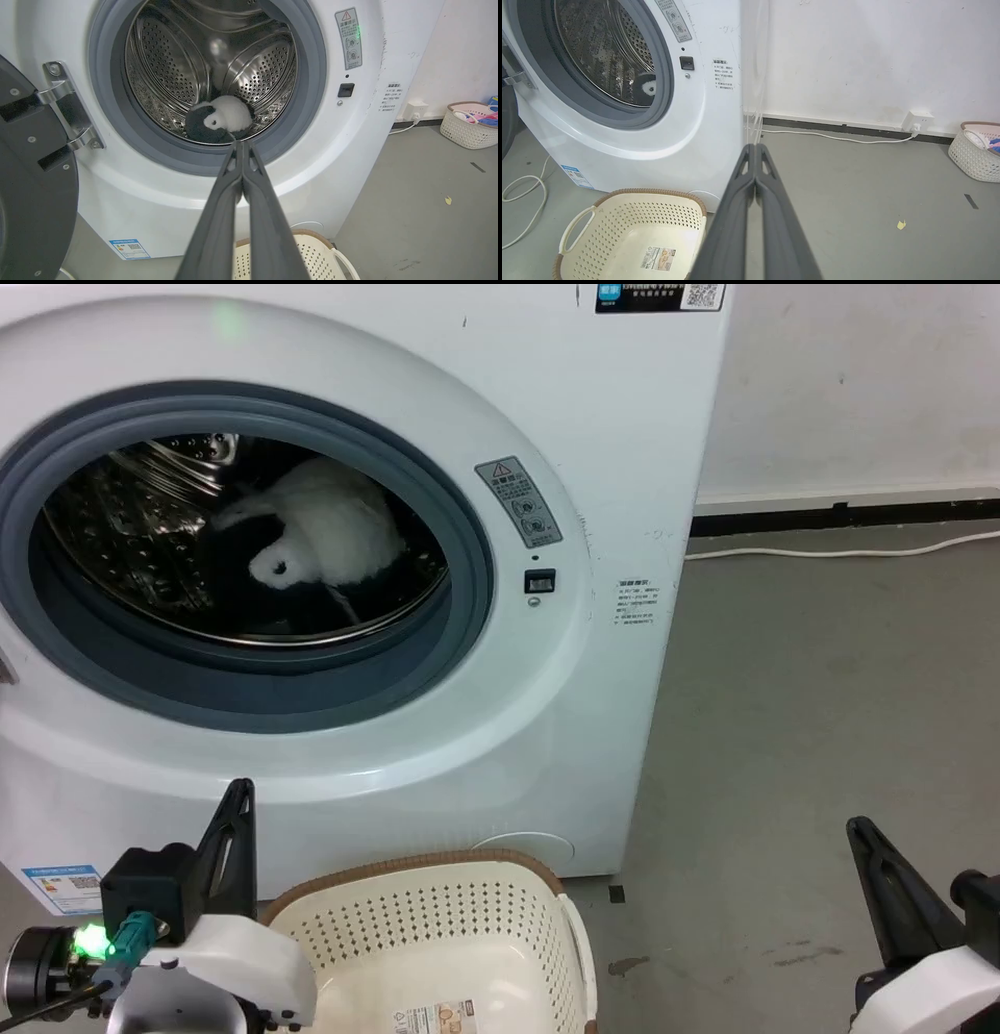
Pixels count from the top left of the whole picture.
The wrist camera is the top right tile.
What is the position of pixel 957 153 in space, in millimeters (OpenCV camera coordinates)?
(899, 73, 779)

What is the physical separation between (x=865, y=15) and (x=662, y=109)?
0.735 metres

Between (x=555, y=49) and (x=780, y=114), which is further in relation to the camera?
(x=780, y=114)

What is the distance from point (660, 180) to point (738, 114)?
1.089ft

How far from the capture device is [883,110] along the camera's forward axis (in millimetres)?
836

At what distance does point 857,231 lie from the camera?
1.887 ft

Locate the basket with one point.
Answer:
[629, 228]

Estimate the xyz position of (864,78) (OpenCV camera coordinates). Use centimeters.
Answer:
(47.2, -24.2, 76.9)

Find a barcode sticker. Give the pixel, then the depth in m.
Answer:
[659, 258], 0.504 m

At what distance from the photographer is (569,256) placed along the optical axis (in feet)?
1.290

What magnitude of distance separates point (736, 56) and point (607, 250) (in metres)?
0.603

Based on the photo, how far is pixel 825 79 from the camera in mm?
797

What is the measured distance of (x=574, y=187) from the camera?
68.1 cm

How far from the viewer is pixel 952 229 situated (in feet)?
1.863

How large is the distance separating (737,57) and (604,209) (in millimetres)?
522

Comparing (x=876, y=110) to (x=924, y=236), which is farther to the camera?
(x=876, y=110)

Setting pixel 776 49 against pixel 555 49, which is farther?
pixel 776 49

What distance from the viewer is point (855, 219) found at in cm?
60.6

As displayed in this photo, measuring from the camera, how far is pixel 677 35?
295 millimetres
